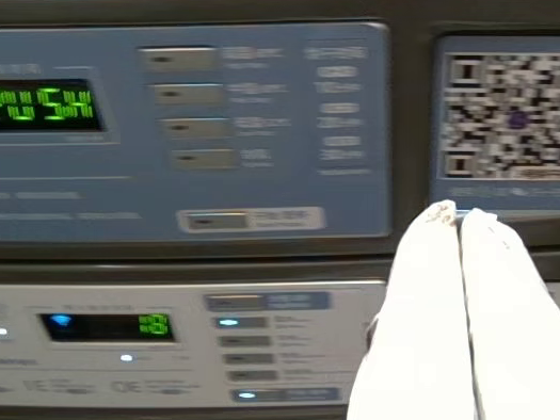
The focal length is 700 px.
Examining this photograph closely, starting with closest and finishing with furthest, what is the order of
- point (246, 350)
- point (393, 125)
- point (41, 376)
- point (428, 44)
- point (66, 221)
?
1. point (428, 44)
2. point (393, 125)
3. point (66, 221)
4. point (246, 350)
5. point (41, 376)

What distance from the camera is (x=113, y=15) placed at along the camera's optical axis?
268mm

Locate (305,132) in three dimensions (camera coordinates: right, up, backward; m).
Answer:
(0.012, 0.031, -0.290)

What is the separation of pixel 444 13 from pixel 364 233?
0.109 m

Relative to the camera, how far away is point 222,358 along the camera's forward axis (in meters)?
0.390

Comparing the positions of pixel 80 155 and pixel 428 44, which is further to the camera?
pixel 80 155

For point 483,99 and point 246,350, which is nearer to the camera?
point 483,99

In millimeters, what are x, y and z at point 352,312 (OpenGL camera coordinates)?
(39, -53, -359)

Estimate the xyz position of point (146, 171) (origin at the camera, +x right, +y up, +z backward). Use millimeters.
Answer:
(-54, 16, -311)

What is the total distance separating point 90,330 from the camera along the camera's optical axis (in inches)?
15.20

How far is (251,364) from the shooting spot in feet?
1.283

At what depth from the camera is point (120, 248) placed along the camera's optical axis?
1.129 ft

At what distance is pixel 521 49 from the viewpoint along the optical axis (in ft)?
0.860

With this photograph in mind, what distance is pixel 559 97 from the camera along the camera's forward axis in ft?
0.898

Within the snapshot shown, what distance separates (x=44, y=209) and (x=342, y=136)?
0.457 feet

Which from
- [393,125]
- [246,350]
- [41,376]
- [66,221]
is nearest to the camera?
[393,125]

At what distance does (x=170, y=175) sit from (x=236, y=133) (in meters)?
0.037

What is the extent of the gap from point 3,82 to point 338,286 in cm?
16.8

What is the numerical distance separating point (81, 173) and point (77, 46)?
5.9cm

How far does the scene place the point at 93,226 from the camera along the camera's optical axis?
33.5 centimetres

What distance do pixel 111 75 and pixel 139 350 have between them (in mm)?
167

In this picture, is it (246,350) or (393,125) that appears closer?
(393,125)

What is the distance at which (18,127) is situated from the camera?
30.8 centimetres
